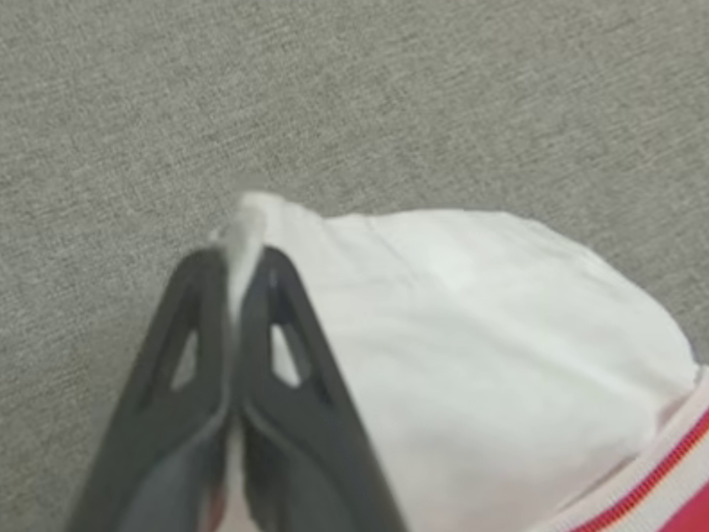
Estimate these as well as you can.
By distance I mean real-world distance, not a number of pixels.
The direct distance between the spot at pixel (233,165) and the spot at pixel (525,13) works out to 0.098 m.
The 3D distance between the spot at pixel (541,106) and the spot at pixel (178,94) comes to 0.095 m.
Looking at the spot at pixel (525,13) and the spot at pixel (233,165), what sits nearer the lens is the spot at pixel (233,165).
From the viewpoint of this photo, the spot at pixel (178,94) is 0.208 m away.
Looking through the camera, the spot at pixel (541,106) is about 0.236 m away.
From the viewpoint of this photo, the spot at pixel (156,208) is 0.195 m away.
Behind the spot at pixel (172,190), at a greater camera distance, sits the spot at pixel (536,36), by 0.047 m.
